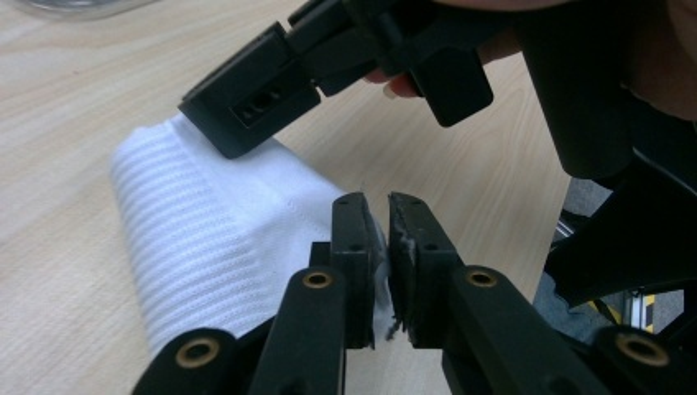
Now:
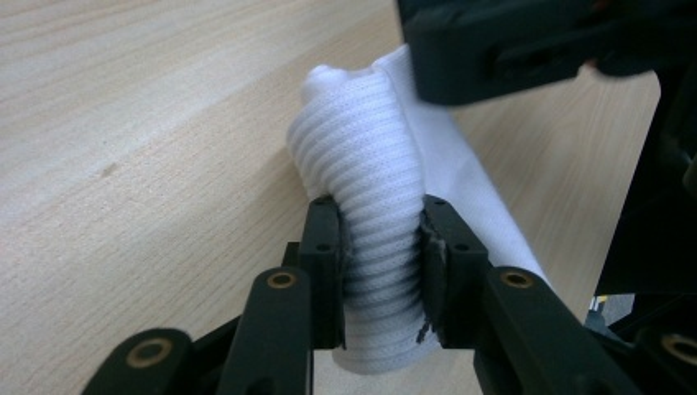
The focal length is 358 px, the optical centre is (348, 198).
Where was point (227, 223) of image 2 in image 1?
[115, 273]
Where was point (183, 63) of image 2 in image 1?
[75, 144]
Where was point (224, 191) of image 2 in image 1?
[112, 246]
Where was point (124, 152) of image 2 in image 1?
[14, 226]
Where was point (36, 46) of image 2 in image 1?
out of view
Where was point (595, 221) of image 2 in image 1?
[531, 219]
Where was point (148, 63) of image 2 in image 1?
[42, 149]
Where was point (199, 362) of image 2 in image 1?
on the gripper
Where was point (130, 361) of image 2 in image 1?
on the gripper
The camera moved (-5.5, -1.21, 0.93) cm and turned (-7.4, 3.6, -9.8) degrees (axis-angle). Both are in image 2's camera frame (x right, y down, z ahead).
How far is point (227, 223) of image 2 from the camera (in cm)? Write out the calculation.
In image 1: (115, 273)
Lens distortion: small
With the camera's turn undone = (115, 273) rotated by (7.4, -3.6, 9.8) degrees = (79, 184)
Disparity in x = 79 - 227 = -148 px
Pixels from centre = 79 - 348 = -269 px
Depth = (focal length * move right - pixels from centre * move ahead) / disparity = (358 * (-5.5) - (-269) * 0.93) / (-148) = (-1969 - (-250.17)) / (-148) = -1718.83 / (-148) = 11.6 cm
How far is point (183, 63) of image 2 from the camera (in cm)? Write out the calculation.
In image 1: (75, 144)
Lens distortion: small
With the camera's turn undone = (75, 144) rotated by (7.4, -3.6, 9.8) degrees = (45, 39)
Disparity in x = 45 - 183 = -138 px
Pixels from centre = 45 - 348 = -303 px
Depth = (focal length * move right - pixels from centre * move ahead) / disparity = (358 * (-5.5) - (-303) * 0.93) / (-138) = (-1969 - (-281.79)) / (-138) = -1687.21 / (-138) = 12.2 cm
